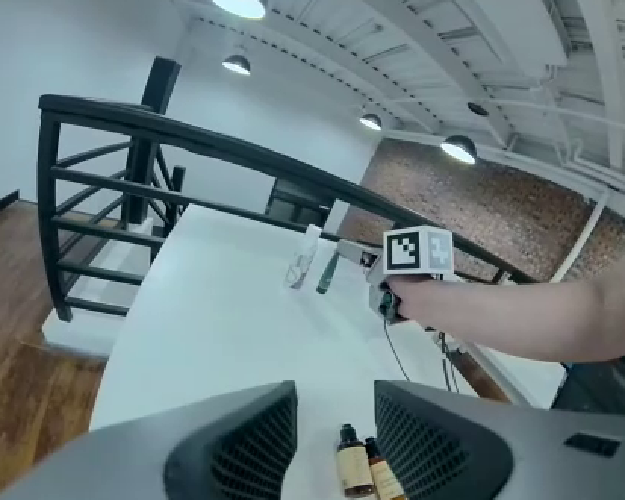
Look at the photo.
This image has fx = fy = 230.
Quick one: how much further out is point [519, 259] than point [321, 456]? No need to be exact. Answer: roughly 2.5 m
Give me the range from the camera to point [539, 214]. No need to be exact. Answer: roughly 2.6 m
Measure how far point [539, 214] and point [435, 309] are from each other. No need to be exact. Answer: roughly 4.1 m
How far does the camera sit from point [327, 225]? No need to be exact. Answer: roughly 6.7 m
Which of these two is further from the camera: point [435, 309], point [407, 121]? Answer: point [407, 121]
